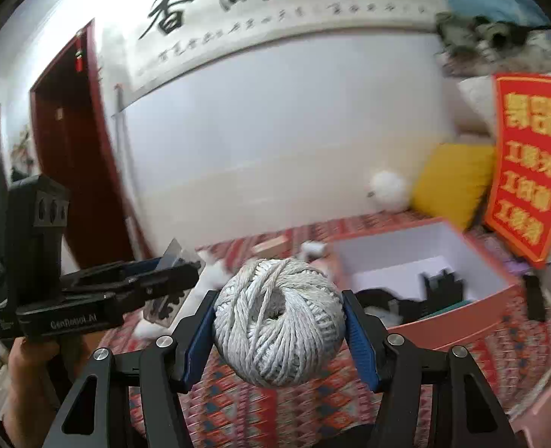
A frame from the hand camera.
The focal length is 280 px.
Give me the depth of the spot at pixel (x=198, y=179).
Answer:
approx. 1128 mm
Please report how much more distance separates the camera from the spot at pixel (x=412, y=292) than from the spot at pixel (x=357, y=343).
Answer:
approx. 445 mm
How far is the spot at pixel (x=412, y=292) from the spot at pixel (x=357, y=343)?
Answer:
approx. 538 mm
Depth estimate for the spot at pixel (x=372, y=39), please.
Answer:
approx. 773 mm
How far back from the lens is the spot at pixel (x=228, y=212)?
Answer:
approx. 1157 mm
